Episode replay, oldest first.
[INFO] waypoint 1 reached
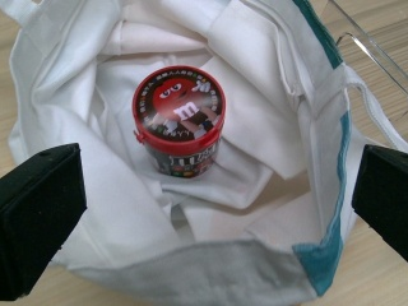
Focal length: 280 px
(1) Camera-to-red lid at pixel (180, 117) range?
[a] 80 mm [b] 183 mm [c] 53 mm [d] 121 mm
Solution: b
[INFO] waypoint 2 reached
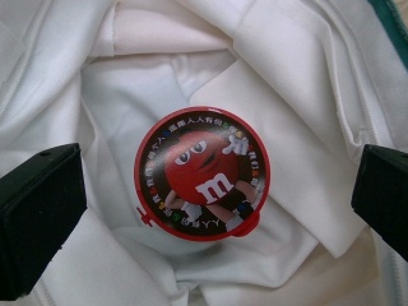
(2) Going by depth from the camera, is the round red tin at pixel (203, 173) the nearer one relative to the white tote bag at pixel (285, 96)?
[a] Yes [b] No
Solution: a
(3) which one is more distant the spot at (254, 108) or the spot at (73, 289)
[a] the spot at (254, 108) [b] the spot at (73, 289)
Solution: a
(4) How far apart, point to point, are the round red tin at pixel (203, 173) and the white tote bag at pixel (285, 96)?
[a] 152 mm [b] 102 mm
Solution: b
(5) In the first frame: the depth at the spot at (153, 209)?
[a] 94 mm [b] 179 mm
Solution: b
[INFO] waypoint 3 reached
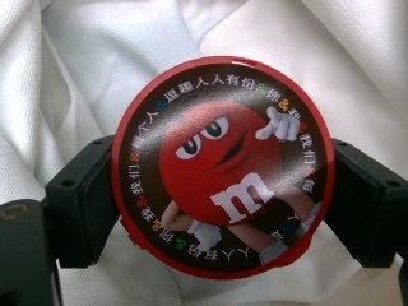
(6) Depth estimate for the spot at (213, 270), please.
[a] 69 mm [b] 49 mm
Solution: a
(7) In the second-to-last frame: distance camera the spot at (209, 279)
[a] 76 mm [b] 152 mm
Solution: b
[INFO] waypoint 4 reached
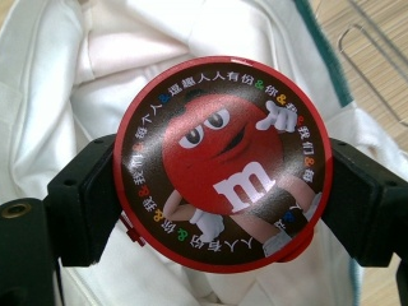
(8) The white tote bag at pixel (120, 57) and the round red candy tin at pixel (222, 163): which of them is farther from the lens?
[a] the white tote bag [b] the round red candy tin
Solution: a
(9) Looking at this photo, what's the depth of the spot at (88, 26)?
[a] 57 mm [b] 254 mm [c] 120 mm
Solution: b
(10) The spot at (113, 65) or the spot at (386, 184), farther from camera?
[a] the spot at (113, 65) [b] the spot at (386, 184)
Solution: a
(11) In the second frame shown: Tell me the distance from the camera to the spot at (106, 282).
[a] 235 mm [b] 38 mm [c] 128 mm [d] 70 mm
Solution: c
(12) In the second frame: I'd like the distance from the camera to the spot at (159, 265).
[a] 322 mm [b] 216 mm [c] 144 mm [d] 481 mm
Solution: c
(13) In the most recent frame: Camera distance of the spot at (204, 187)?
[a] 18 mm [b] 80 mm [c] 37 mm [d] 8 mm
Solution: b
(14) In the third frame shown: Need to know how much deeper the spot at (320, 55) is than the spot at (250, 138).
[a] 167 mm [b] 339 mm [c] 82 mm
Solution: c
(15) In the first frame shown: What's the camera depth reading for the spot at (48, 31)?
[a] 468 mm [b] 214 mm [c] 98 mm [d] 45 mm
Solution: b
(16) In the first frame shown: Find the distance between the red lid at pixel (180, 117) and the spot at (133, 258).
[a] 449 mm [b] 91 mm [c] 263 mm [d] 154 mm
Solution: b
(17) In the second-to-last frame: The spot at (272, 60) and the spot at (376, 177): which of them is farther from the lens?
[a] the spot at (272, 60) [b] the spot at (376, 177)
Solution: a
